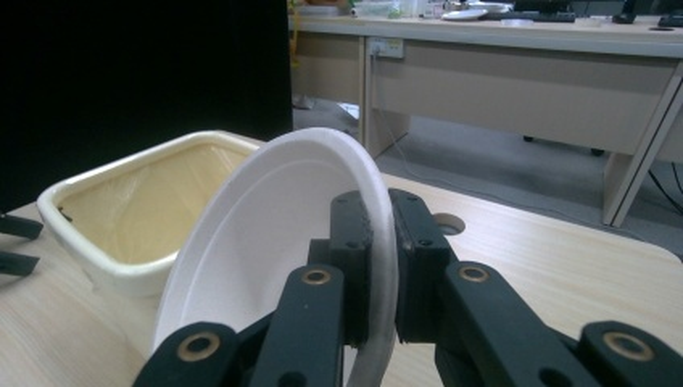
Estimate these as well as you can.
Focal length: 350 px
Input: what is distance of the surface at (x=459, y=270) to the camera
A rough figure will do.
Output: 7 centimetres
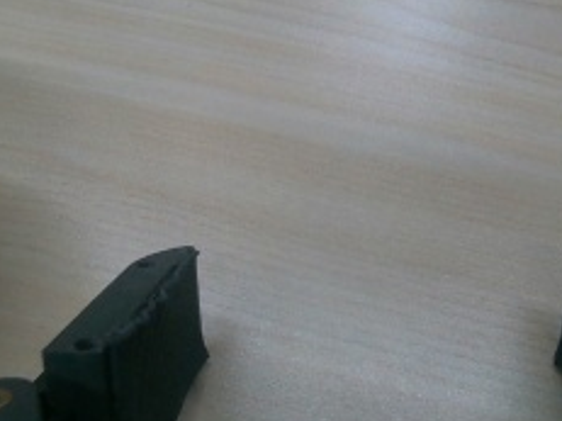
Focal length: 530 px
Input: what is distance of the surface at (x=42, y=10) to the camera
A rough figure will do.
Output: 17 centimetres
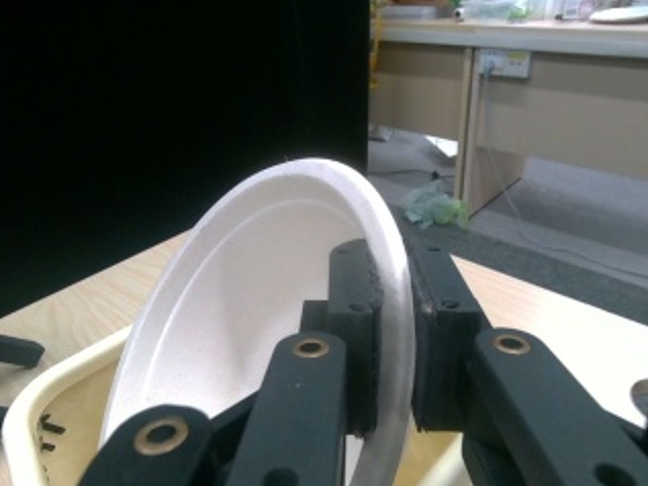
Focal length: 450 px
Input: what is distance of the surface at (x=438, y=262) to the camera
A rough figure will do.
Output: 9 centimetres
